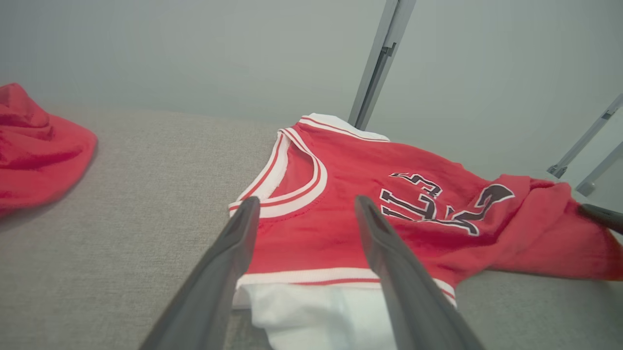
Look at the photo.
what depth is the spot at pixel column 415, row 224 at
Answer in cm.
It's about 20.1cm away.

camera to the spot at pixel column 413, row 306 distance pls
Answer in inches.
2.3in.

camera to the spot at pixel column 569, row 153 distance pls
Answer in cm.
About 96.5cm from the camera.

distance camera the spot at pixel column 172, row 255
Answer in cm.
It's roughly 16.5cm from the lens.

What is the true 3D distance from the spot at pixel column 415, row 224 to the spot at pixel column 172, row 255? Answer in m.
Straight line: 0.190m.

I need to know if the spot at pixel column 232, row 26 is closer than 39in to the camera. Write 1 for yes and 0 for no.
1

